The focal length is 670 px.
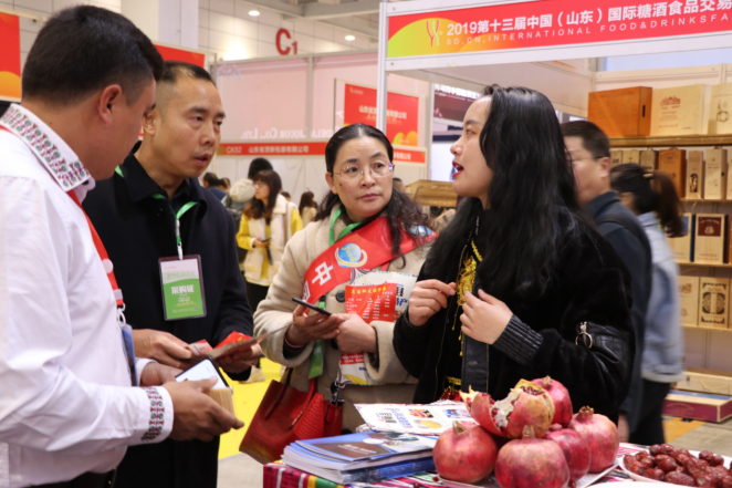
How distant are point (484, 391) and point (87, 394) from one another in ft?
3.04

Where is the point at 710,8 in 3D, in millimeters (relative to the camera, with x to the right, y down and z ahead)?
(1535, -1050, 2980)

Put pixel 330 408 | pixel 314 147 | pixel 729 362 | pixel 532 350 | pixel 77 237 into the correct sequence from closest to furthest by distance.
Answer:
pixel 77 237
pixel 532 350
pixel 330 408
pixel 729 362
pixel 314 147

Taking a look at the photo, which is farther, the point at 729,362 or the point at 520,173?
the point at 729,362

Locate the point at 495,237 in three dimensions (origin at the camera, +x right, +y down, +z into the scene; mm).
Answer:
(325, -17, 1674)

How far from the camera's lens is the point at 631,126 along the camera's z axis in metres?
5.27

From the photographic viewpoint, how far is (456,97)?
11.5 meters

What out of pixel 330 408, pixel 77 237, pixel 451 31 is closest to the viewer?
pixel 77 237

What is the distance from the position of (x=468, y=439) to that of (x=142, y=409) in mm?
563

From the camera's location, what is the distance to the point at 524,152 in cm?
166

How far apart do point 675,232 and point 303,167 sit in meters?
7.47

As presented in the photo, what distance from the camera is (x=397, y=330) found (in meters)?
1.93

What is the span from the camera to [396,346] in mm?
1930

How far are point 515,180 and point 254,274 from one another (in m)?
4.73

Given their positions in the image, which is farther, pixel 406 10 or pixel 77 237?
pixel 406 10

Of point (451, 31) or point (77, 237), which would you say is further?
point (451, 31)

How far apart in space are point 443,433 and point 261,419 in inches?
47.2

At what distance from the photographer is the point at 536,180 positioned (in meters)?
1.66

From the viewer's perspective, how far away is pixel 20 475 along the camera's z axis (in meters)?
1.10

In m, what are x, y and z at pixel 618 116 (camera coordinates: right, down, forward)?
(2.01, -1.01, 5.31)

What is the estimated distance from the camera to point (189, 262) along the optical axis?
190cm

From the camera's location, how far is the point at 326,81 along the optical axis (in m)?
9.38

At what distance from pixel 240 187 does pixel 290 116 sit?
137 inches
